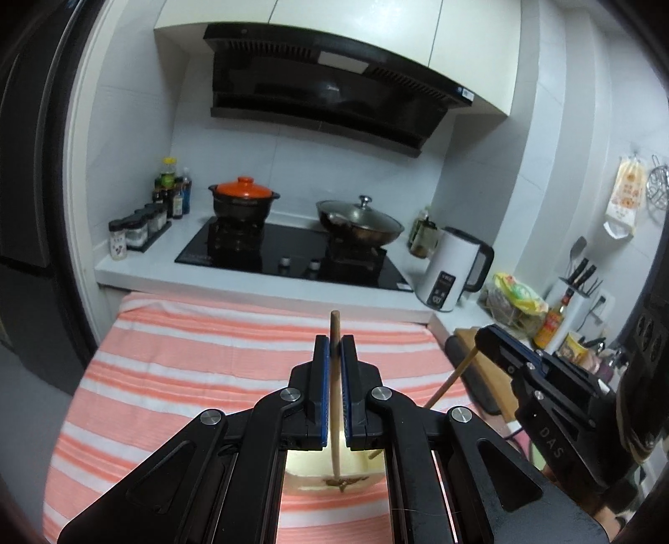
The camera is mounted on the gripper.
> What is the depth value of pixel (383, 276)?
88.5 cm
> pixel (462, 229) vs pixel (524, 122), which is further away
pixel (462, 229)
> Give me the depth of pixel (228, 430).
6.3 cm
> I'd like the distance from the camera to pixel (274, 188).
107.5 cm
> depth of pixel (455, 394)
52.6 cm
